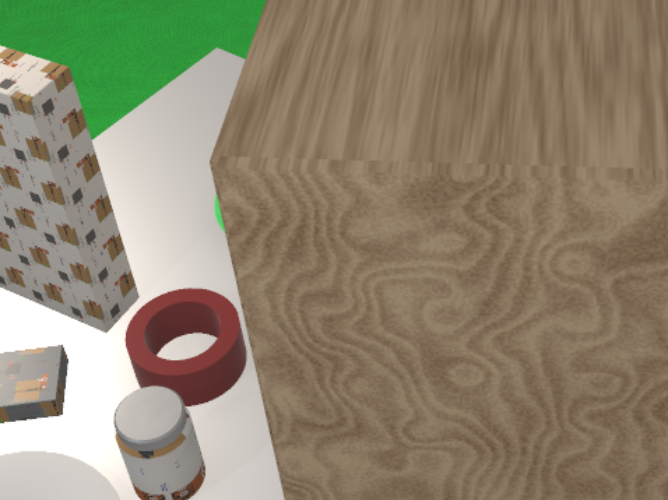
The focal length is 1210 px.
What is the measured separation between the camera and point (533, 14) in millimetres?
686

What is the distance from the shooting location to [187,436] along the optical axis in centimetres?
105.6

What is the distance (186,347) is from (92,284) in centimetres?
11.4

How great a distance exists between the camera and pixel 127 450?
3.435 ft

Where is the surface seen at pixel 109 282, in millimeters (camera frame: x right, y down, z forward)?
(-228, 33, 1234)

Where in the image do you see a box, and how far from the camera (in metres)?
(17,386), 1.186 metres

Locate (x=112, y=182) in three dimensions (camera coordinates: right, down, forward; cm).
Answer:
(-26.2, -8.0, 142.9)

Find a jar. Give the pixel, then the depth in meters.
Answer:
(160, 446), 1.037 meters

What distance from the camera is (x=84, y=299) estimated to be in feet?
4.046

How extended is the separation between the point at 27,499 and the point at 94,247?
0.246m

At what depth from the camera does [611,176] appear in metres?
0.583

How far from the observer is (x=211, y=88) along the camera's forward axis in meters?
1.542

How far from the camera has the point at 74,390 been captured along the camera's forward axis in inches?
47.54

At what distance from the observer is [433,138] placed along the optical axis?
0.617m

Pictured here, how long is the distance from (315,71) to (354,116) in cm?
4.8
